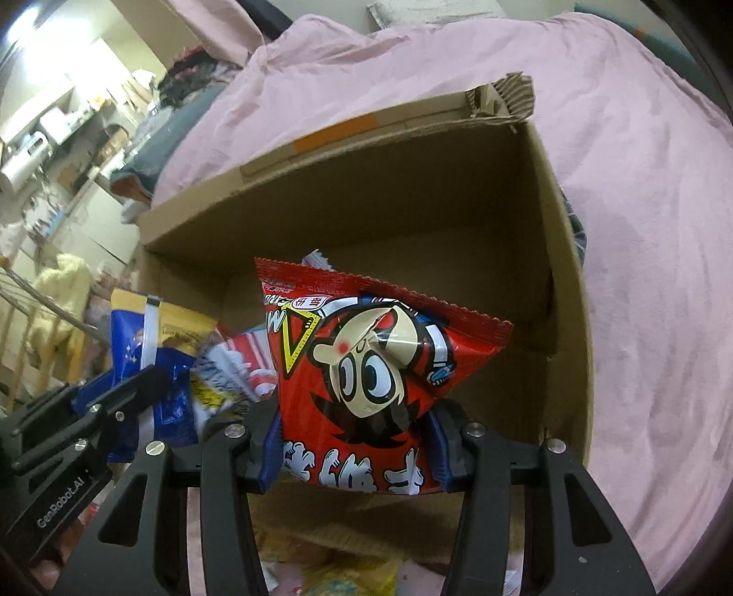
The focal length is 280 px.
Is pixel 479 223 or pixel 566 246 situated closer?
pixel 566 246

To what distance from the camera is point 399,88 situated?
0.436 m

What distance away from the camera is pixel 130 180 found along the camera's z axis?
1.094 feet

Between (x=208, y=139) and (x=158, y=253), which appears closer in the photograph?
(x=158, y=253)

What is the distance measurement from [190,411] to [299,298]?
0.113m

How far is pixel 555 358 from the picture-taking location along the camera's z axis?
0.336 feet

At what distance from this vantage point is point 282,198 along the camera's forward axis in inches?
5.87

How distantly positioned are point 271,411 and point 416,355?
0.169ft

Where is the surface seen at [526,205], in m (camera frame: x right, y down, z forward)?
(0.086, -0.050, 0.116)

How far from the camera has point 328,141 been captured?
271 millimetres

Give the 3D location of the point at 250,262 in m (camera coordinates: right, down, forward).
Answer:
(-0.097, -0.040, 0.248)

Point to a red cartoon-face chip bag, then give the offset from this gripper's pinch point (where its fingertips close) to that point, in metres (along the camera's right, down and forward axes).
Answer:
[367, 367], offset (0.002, -0.019, -0.050)

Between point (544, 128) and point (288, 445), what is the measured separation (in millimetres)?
412

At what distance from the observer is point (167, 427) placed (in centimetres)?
12.7

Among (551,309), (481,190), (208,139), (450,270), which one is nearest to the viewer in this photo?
(551,309)

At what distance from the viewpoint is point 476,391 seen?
16.9 centimetres

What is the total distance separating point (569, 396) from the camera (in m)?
0.084

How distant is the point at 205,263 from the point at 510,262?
0.253 m
